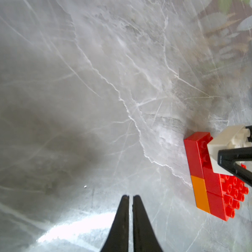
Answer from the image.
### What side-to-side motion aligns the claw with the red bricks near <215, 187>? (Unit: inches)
About 4.1 inches to the right.

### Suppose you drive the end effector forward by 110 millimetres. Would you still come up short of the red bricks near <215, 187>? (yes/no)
no

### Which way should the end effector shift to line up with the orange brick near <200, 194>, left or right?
My answer: right.

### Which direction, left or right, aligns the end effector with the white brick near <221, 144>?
Easy: right.

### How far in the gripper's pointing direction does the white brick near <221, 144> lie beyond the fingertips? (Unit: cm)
Approximately 6.2 centimetres.

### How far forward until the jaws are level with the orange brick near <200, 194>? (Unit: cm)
6.8 centimetres along the approach axis.

